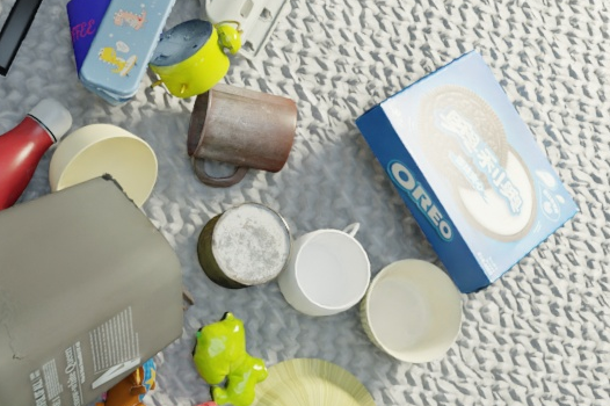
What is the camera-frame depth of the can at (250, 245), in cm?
117.5
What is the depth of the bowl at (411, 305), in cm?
121.1
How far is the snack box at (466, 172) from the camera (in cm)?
124.4
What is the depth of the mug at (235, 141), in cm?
120.2
